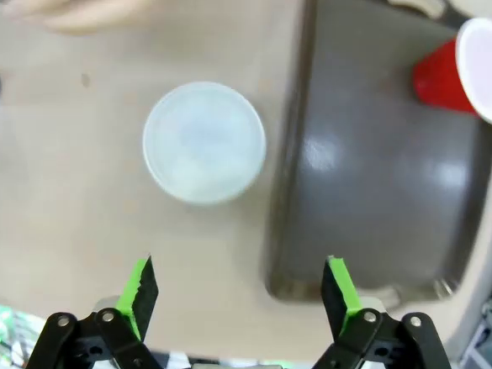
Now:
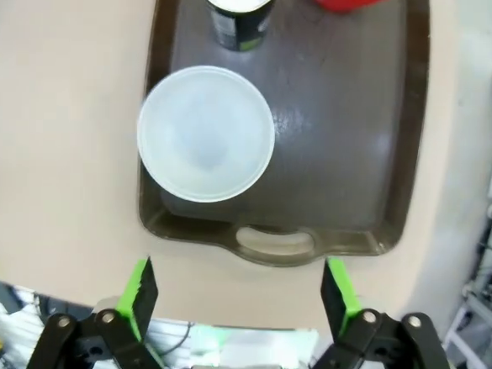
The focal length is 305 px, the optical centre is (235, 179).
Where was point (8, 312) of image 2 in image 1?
hidden
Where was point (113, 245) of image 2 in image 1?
[226, 305]
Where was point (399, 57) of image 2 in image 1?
[470, 138]
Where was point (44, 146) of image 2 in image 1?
[159, 217]
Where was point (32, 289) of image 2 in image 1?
hidden
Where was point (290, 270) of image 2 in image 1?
hidden
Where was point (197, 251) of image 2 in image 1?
[303, 307]
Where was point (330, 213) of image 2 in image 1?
[411, 269]
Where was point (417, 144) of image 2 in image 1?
[479, 212]
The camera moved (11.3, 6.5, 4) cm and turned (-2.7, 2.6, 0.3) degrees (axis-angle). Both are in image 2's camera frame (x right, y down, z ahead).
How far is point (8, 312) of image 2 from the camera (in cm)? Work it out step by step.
Match in image 1: hidden, so can't triangulate
Depth by eye ≈ 48.9 cm
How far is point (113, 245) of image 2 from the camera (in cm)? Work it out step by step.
Match in image 1: (226, 305)
Lens distortion: too large to triangulate
Depth by eye ≈ 32.5 cm
